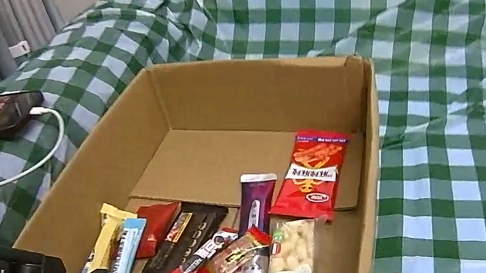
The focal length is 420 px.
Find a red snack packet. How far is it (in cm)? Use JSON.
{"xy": [311, 181], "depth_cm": 44.5}
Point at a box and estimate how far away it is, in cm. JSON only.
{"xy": [182, 133], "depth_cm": 56.9}
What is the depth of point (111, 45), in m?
0.59
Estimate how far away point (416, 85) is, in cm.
59.5
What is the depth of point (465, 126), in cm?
51.5
